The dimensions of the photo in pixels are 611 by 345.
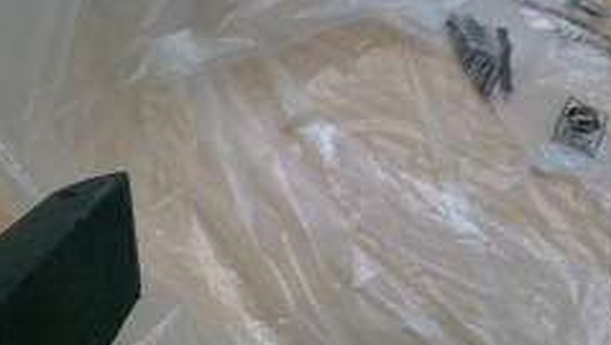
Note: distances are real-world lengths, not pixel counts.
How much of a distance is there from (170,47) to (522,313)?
0.127 meters

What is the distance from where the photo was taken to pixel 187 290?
14.3 cm

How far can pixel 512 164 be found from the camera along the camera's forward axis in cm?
16.9

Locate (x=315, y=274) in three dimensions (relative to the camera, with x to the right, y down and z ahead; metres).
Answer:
(0.003, 0.027, 0.148)

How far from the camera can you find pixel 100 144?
0.157m

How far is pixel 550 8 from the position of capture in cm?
19.7

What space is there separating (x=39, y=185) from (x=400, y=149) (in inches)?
3.99

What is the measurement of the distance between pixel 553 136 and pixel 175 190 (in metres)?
0.118

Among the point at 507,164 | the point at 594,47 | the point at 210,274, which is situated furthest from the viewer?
the point at 594,47

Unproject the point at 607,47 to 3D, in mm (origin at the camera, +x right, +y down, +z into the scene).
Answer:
(106, -44, 190)

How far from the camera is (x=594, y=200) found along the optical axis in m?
0.166

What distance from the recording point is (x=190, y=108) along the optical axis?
0.537 feet

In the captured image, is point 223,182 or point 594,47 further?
point 594,47

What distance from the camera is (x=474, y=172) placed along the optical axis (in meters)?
0.166

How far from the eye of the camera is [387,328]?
0.144 m

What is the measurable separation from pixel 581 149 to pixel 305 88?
0.090 m

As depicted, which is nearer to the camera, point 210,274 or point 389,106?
point 210,274

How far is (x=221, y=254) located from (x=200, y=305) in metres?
0.014

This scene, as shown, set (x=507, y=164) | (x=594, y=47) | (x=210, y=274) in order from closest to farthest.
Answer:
1. (x=210, y=274)
2. (x=507, y=164)
3. (x=594, y=47)

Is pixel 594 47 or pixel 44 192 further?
pixel 594 47

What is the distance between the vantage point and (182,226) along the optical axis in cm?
15.0

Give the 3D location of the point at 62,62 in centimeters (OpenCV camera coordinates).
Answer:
(-6.6, -3.0, 15.4)
